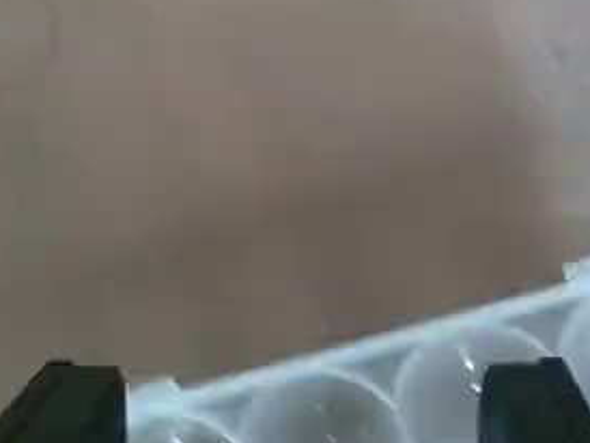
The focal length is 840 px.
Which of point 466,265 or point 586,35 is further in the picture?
point 466,265

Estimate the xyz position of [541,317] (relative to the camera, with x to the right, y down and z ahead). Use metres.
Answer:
(0.068, 0.026, 0.229)

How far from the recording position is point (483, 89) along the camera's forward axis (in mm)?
244

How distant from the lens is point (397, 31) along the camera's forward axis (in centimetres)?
24.5

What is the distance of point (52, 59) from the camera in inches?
10.61

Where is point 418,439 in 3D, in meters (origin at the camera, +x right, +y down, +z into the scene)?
(0.036, 0.062, 0.247)

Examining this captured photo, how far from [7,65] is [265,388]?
13.2 cm

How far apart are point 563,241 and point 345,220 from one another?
0.067 metres

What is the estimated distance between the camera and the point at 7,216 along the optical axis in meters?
0.284

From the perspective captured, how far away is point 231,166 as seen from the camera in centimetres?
26.5

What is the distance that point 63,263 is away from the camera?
0.931ft

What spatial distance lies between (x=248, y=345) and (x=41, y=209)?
81mm

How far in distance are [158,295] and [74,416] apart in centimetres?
15.8

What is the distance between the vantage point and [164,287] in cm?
27.8

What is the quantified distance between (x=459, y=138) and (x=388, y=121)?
0.022m

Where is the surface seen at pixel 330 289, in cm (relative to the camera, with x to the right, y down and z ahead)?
(1.2, 2.1, 26.7)

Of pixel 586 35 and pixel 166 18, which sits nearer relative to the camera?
pixel 586 35

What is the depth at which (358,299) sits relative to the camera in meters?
0.266

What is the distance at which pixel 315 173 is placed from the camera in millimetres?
260

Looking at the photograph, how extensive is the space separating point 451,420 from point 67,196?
14.0 cm
